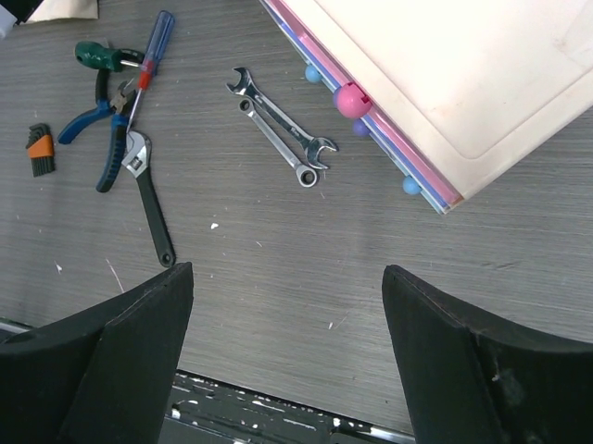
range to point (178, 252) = 47 cm
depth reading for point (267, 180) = 43 cm
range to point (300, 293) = 42 cm
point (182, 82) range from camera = 47 cm
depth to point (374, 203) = 39 cm
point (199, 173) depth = 46 cm
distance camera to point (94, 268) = 52 cm
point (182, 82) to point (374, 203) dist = 29 cm
